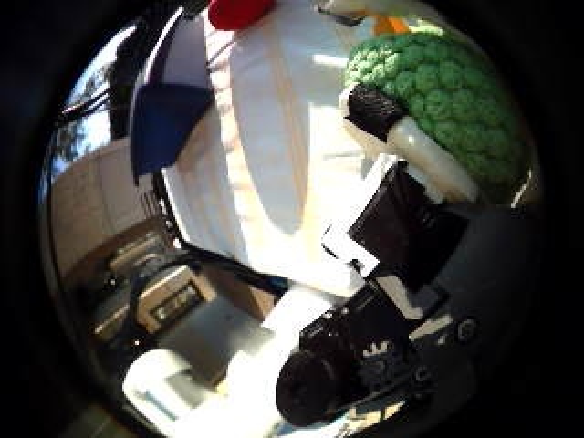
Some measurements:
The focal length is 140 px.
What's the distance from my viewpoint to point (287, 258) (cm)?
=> 15.7
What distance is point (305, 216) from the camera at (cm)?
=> 12.4
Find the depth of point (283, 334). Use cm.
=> 13.2
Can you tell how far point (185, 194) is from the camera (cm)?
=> 24.9
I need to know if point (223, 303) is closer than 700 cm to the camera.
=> yep
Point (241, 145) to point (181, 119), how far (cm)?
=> 9.7
